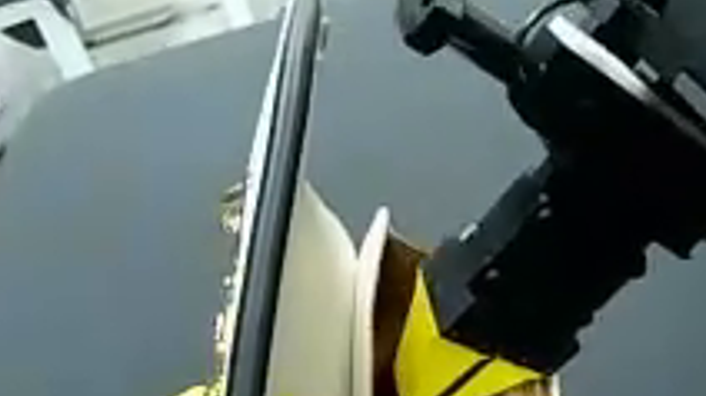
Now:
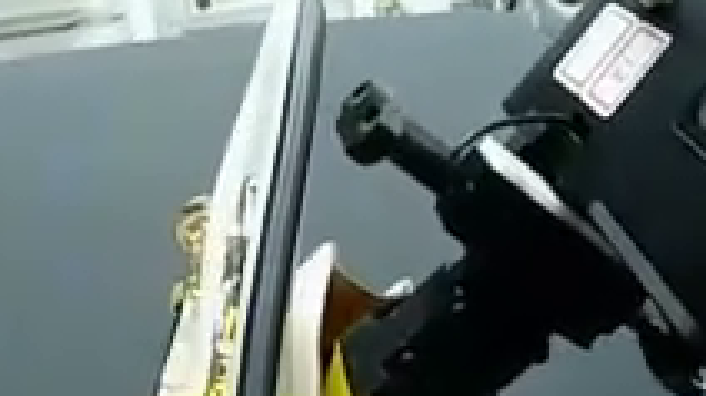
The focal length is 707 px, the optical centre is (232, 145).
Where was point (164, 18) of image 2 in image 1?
[259, 0]
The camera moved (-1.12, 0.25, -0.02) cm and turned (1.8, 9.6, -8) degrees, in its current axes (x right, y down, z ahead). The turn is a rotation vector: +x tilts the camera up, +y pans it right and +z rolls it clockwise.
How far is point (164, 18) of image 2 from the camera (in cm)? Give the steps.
Same point in image 1: (259, 0)
Lens distortion: small
Corrected for the turn = (259, 0) rotated by (-1.8, -9.6, 8) degrees = (159, 19)
Shift in x = 159 - 164 = -5 px, too small to triangulate
Depth by eye ≈ 179.8 cm
